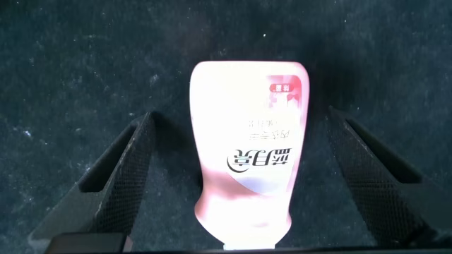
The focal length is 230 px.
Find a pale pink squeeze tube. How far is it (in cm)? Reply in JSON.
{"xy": [250, 94], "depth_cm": 9.0}
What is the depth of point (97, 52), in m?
0.105
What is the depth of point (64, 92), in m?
0.109
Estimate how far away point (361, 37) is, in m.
0.110
